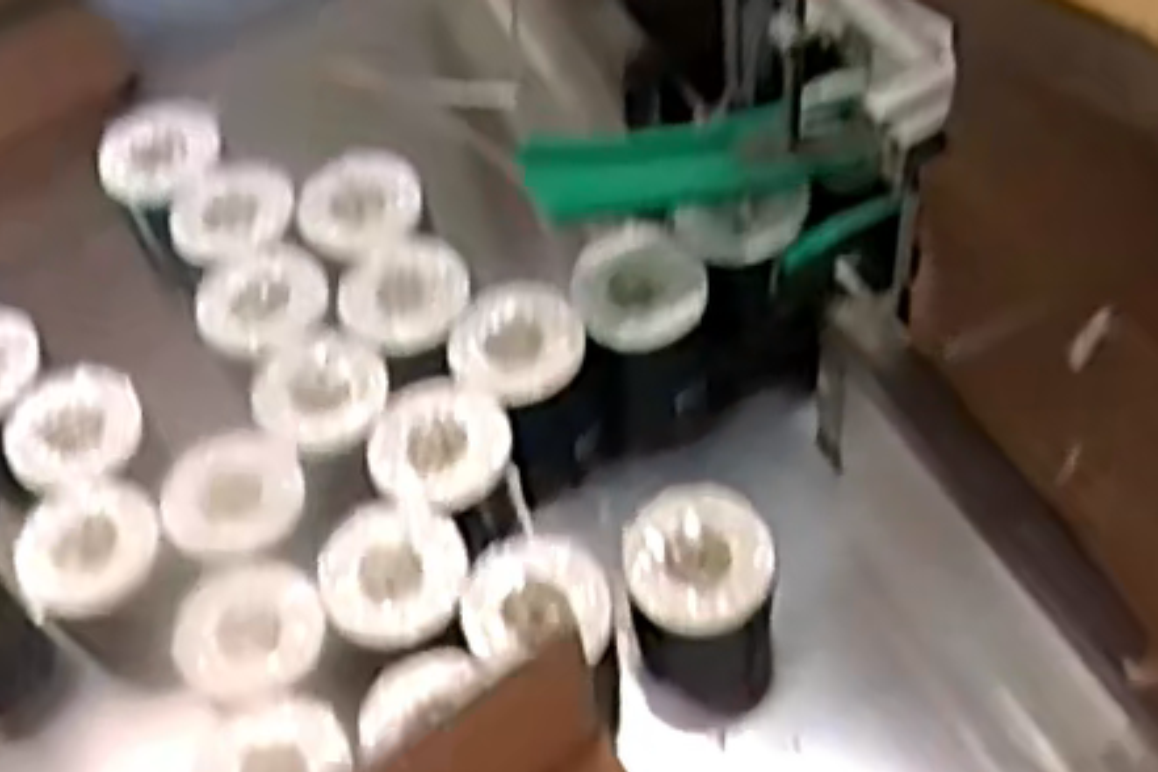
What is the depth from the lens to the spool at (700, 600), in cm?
95.7
